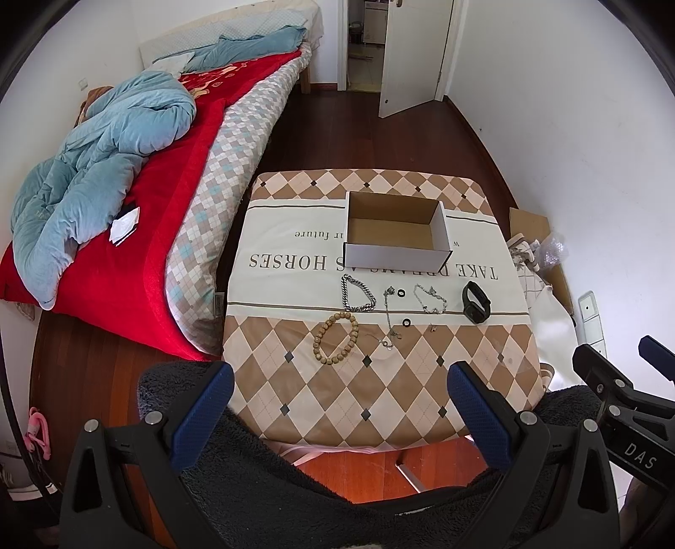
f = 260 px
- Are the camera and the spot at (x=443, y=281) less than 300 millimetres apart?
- no
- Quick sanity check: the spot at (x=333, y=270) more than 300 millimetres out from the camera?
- yes
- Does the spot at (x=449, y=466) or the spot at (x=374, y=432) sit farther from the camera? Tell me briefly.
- Probably the spot at (x=449, y=466).
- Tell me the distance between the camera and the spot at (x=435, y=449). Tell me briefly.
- It's about 678 millimetres away.
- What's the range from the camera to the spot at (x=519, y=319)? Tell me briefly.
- 413 millimetres.
